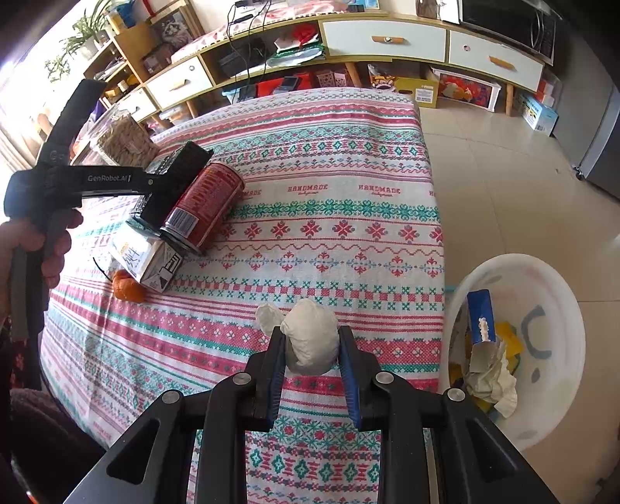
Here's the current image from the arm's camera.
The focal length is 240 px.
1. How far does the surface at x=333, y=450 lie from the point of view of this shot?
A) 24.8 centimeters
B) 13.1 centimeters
B
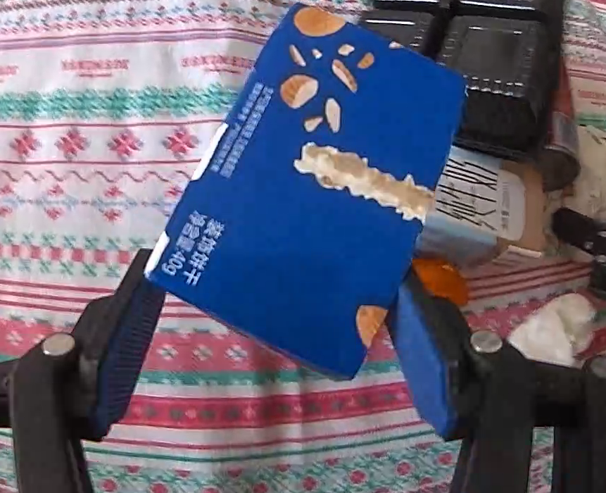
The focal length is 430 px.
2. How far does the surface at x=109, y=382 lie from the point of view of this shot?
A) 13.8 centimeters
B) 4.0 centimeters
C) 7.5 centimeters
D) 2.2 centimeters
C
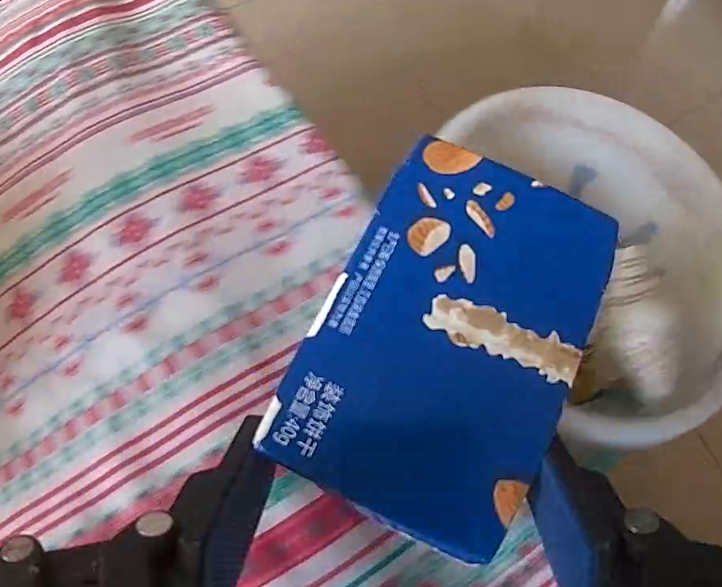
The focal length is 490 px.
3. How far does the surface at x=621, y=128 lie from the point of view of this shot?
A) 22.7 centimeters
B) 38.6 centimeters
A
